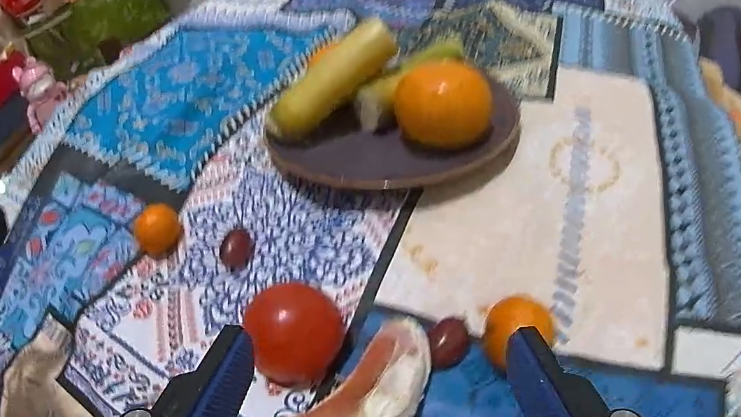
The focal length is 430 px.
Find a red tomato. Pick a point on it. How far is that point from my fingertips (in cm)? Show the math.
Where the fingertips would meet: at (380, 346), depth ≈ 12.9 cm
Red tomato: at (294, 327), depth ≈ 18.9 cm
Ahead = object depth - fingertip depth = 18.9 - 12.9 = 6.0 cm
Right of the fingertips ≈ -3.8 cm
Down from the fingertips ≈ 0.8 cm
Total distance = √(ahead² + right² + down²) = √(6.0² + (-3.8)² + 0.8²) = 7.1 cm
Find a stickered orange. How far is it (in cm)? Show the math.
Pixel: (442, 103)
Edge pixels: (393, 104), (492, 104)
Size in pixels = 492 - 393 = 99 px
Actual size ≈ 6.7 cm
Distance = focal length · actual size / size in pixels = 430 · 6.7 / 99 = 29.1 cm
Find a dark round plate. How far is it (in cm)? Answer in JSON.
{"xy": [341, 156], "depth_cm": 31.0}
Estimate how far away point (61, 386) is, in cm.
20.9
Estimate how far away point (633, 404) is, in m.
0.177
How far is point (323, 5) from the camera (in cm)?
50.2
